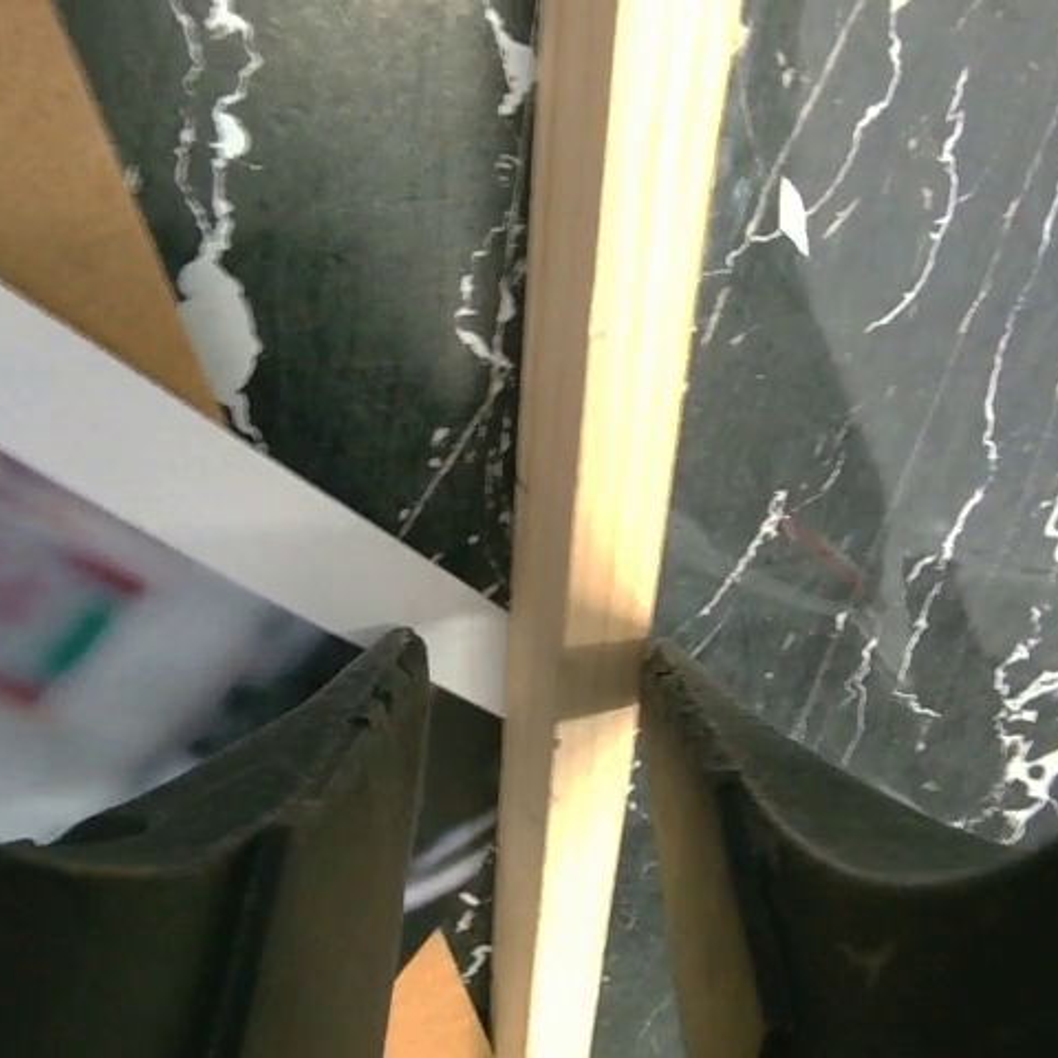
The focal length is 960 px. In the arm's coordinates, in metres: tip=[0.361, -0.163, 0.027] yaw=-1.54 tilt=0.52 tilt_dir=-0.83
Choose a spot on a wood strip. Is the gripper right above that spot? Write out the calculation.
Wood strip: pixel (635, 54)
Spot straight below the gripper: (529, 651)
Error right in the image: about 0.012 m
Error up in the image: about 0.085 m
Image right, in the arm's axes = (cos(yaw), sin(yaw)) = (cos(-1.54), sin(-1.54)) = (0.031, -1.000)
Image up, in the arm's axes = (-sin(yaw), cos(yaw)) = (1.000, 0.031)
Move = error right * image right + error up * image up = 0.012 * (0.031, -1.000) + 0.085 * (1.000, 0.031) = (0.085, -0.009) m
New position = tip + move = (0.361, -0.163) + (0.085, -0.009) = (0.446, -0.172) m
Distance to move = sqrt(0.085^2 + (-0.009)^2) = 0.085 m
Lined up (within 0.02 m)? 0.085 >= 0.02, so no
